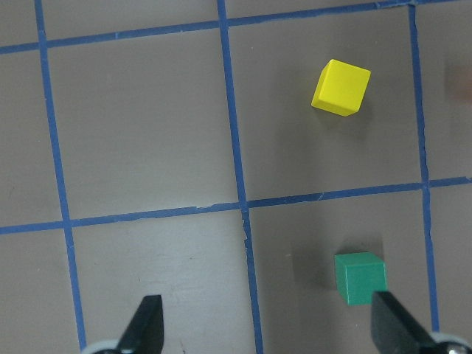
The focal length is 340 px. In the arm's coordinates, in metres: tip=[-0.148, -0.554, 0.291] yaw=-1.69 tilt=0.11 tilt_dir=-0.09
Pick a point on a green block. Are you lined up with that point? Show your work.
Green block: pixel (361, 272)
Where the gripper would land: (250, 220)
Gap right in the picture ≈ 0.129 m
Gap up in the picture ≈ -0.058 m
Picture right, in the arm's axes = (cos(yaw), sin(yaw)) = (cos(-1.69), sin(-1.69)) = (-0.119, -0.993)
Picture up, in the arm's axes = (-sin(yaw), cos(yaw)) = (0.993, -0.119)
Move = gap right · picture right + gap up · picture up = 0.129 · (-0.119, -0.993) + (-0.058) · (0.993, -0.119) = (-0.073, -0.121) m
Goal = tip + move = (-0.148, -0.554) + (-0.073, -0.121) = (-0.221, -0.675) m
Distance to move = √((-0.073)² + (-0.121)²) = 0.141 m
Lined up (within 0.02 m)? 0.141 ≥ 0.02, so no
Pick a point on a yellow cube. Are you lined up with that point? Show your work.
Yellow cube: pixel (343, 81)
Where the gripper would land: (250, 220)
Gap right in the picture ≈ 0.110 m
Gap up in the picture ≈ 0.165 m
Picture right, in the arm's axes = (cos(yaw), sin(yaw)) = (cos(-1.69), sin(-1.69)) = (-0.119, -0.993)
Picture up, in the arm's axes = (-sin(yaw), cos(yaw)) = (0.993, -0.119)
Move = gap right · picture right + gap up · picture up = 0.110 · (-0.119, -0.993) + 0.165 · (0.993, -0.119) = (0.151, -0.129) m
Goal = tip + move = (-0.148, -0.554) + (0.151, -0.129) = (0.003, -0.683) m
Distance to move = √(0.151² + (-0.129)²) = 0.199 m
Lined up (within 0.02 m)? 0.199 ≥ 0.02, so no
